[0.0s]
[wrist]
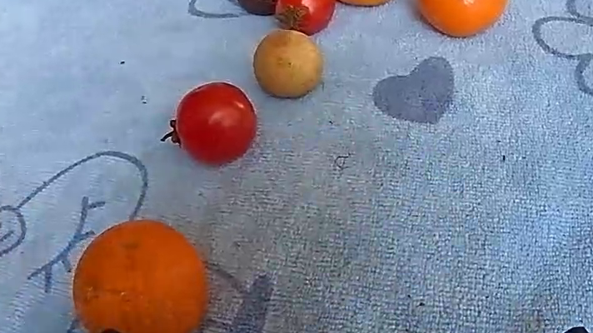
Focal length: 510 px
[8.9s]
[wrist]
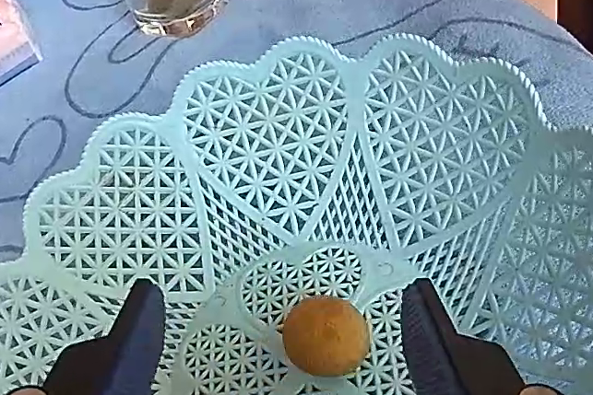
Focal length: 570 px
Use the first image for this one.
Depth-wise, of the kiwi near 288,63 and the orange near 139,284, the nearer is the orange.
